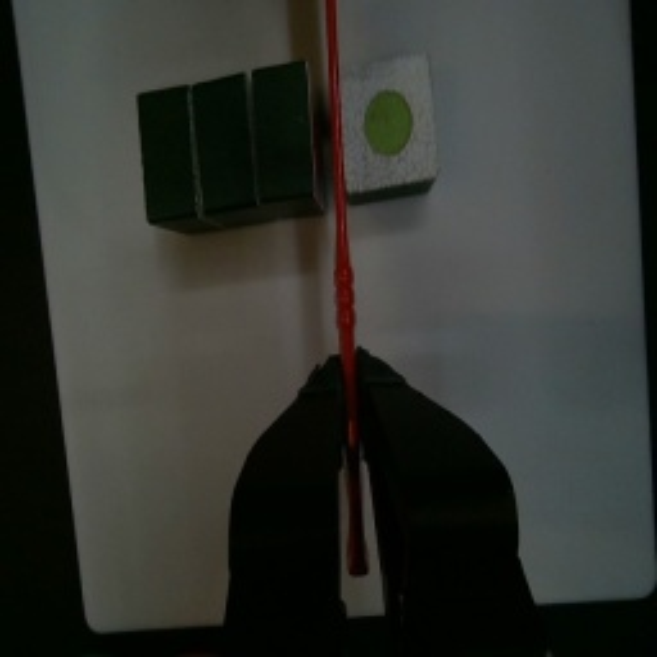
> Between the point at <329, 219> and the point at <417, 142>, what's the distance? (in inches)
1.8 in
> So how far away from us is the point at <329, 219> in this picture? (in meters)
0.180 m
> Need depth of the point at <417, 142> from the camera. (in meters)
0.153 m
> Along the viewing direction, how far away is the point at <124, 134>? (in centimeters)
18.6 cm
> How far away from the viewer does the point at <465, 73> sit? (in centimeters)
17.2 cm
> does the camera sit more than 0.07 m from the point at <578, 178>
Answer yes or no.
yes
